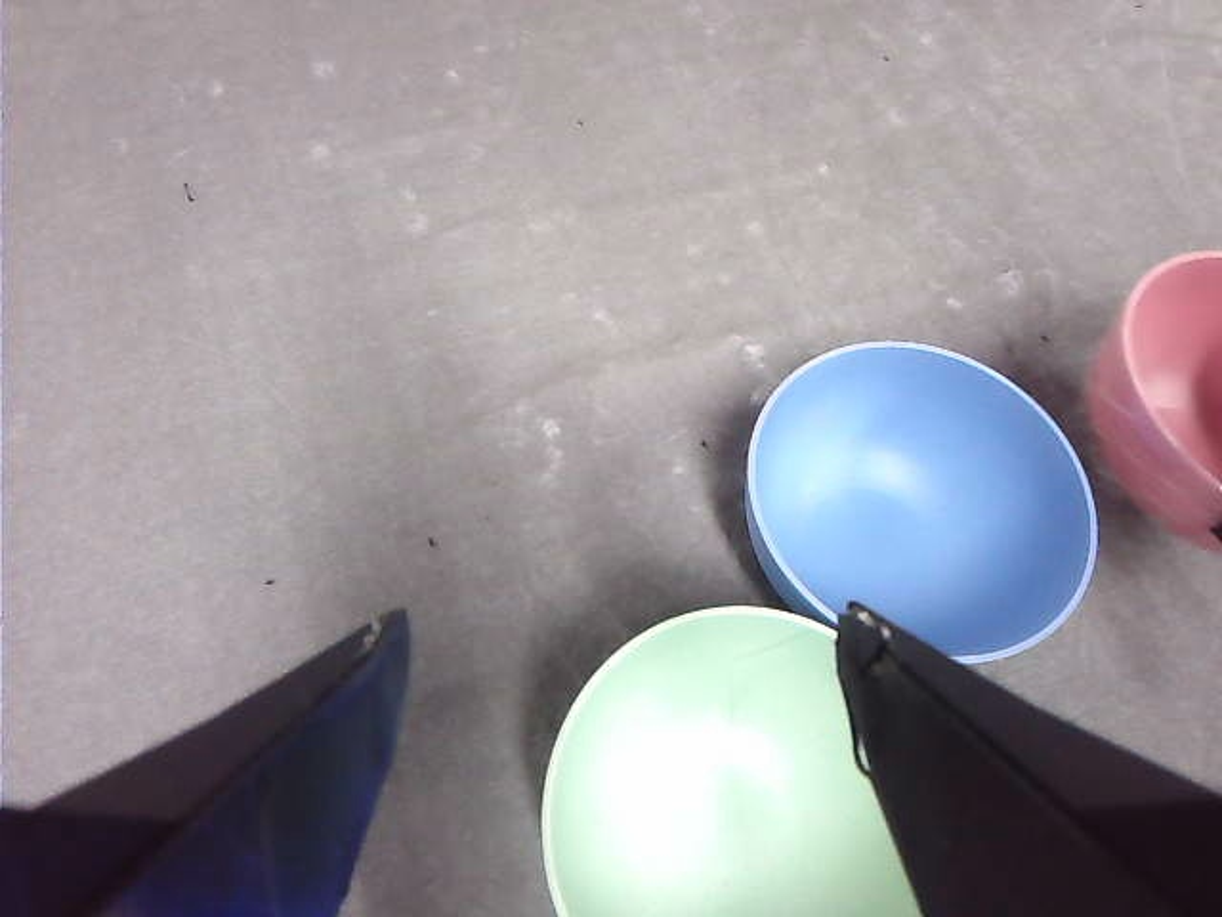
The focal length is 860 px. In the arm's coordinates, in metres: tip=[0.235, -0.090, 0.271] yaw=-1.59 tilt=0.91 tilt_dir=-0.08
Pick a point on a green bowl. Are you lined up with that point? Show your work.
Green bowl: at (726, 774)
Going straight down, the gripper lands at: (585, 842)
Error right in the picture ≈ 0.061 m
Error up in the picture ≈ 0.032 m
Picture right, in the arm's axes = (cos(yaw), sin(yaw)) = (cos(-1.59), sin(-1.59)) = (-0.019, -1.000)
Picture up, in the arm's axes = (-sin(yaw), cos(yaw)) = (1.000, -0.019)
Move = error right * picture right + error up * picture up = 0.061 * (-0.019, -1.000) + 0.032 * (1.000, -0.019) = (0.031, -0.062) m
New position = tip + move = (0.235, -0.090) + (0.031, -0.062) = (0.266, -0.152) m
Length of the move = sqrt(0.031^2 + (-0.062)^2) = 0.069 m
Lined up (within 0.02 m)? 0.069 >= 0.02, so no
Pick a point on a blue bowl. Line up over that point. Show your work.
Blue bowl: at (921, 493)
Going straight down, the gripper lands at: (585, 842)
Error right in the picture ≈ 0.169 m
Error up in the picture ≈ 0.168 m
Picture right, in the arm's axes = (cos(yaw), sin(yaw)) = (cos(-1.59), sin(-1.59)) = (-0.019, -1.000)
Picture up, in the arm's axes = (-sin(yaw), cos(yaw)) = (1.000, -0.019)
Move = error right * picture right + error up * picture up = 0.169 * (-0.019, -1.000) + 0.168 * (1.000, -0.019) = (0.165, -0.172) m
New position = tip + move = (0.235, -0.090) + (0.165, -0.172) = (0.400, -0.262) m
Length of the move = sqrt(0.165^2 + (-0.172)^2) = 0.238 m
Lined up before moving (within 0.02 m)? 0.238 >= 0.02, so no
